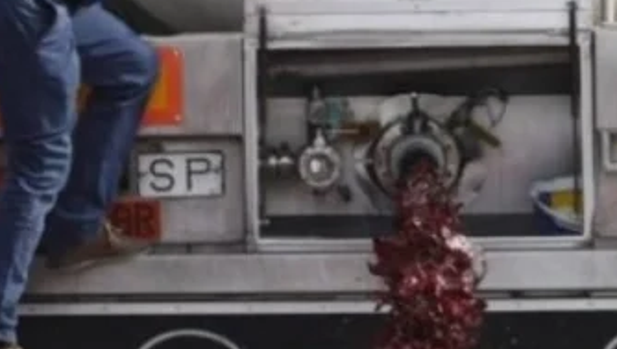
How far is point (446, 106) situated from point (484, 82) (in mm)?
113

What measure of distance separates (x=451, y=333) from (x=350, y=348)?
0.82 m

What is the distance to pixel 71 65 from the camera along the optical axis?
11429 mm

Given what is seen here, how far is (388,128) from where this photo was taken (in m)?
12.0

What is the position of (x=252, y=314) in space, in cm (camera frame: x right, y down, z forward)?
(-14, 34, 1187)

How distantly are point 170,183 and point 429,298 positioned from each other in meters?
1.01

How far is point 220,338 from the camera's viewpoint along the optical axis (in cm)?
1194

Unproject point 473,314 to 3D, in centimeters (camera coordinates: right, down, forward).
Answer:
(38, 32, 1114)

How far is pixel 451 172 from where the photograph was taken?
469 inches

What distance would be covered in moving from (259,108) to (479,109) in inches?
22.3

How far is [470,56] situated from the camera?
12.0 meters

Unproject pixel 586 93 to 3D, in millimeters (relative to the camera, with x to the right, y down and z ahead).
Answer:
(671, -196, 11756)

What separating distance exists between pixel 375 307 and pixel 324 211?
0.42 metres

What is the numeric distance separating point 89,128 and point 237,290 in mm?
558

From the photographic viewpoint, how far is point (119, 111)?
11677 mm

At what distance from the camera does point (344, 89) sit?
12.1 metres

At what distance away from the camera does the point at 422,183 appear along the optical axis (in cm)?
1171

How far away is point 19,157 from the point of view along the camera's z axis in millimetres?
11397
